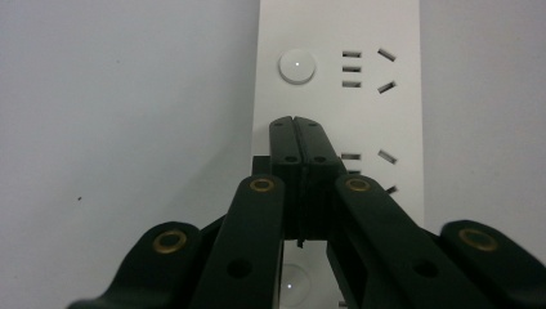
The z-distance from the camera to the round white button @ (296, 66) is 11 cm.
